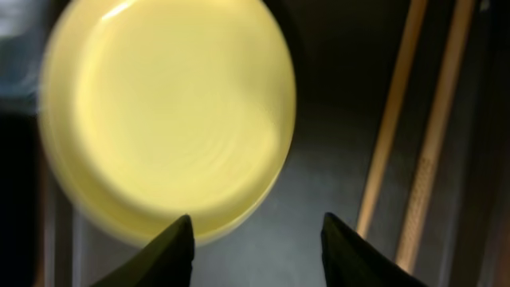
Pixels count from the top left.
1. Does the extended centerline of the gripper come within 0.03 metres of the yellow plate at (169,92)?
nope
2. How far does the arm still need to advance before the fingertips are even with the yellow plate?
~0.107 metres
